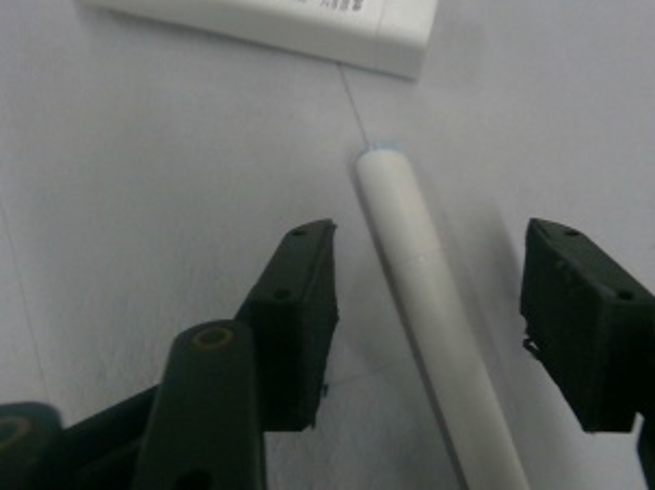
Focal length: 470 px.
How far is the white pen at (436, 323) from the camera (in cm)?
11.6
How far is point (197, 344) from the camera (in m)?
0.06
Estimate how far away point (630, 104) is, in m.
0.12
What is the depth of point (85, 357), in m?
0.11
